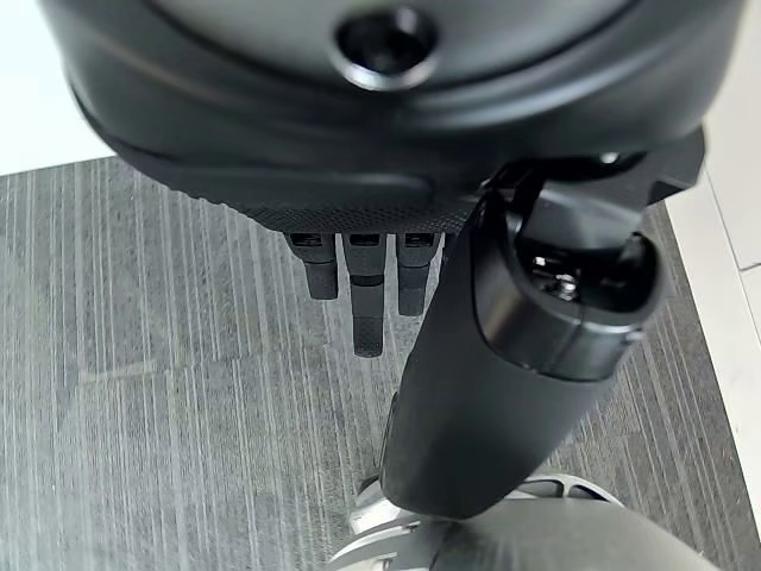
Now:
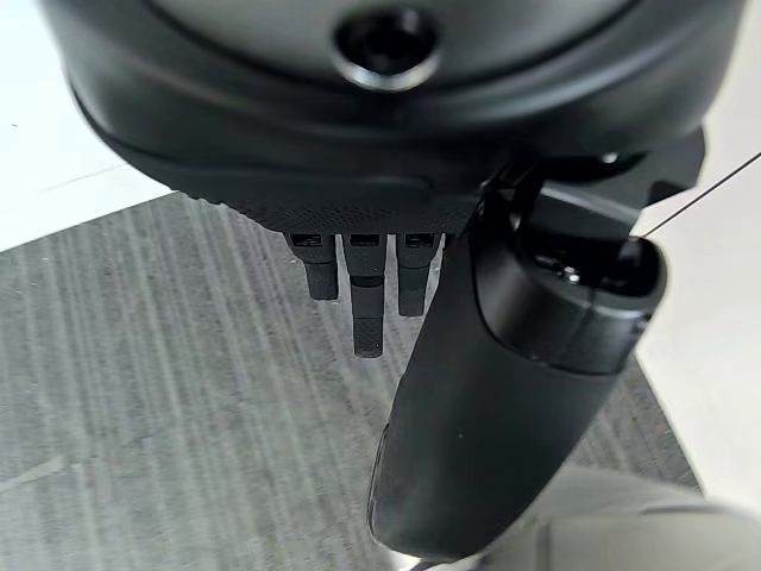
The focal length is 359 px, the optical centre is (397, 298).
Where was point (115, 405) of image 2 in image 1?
[208, 323]
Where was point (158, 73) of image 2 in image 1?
on the gripper
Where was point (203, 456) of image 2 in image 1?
[280, 383]
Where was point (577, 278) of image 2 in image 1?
on the gripper
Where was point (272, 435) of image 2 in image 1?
[343, 378]
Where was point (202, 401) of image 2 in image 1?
[285, 335]
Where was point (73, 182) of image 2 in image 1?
hidden
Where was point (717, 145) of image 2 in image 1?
out of view
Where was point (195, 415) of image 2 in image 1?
[277, 346]
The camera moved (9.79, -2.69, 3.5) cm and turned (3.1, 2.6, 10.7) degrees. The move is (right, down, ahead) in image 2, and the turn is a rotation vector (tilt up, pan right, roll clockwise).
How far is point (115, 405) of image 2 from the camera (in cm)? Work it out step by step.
Match in image 1: (208, 323)
Lens distortion: small
Corrected for the turn = (208, 323) rotated by (-3.1, -2.6, -10.7) degrees = (195, 381)
Parallax in x = 195 - 115 = 80 px
Pixels from centre = 195 - 397 = -202 px
Depth = (focal length * move right - pixels from centre * move ahead) / parallax = (359 * 9.79 - (-202) * 3.5) / 80 = (3514.61 - (-707)) / 80 = 4221.61 / 80 = 52.8 cm
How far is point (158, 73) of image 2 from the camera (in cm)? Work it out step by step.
Match in image 1: it moves with the camera, so can't triangulate
Estimated depth: about 4.5 cm
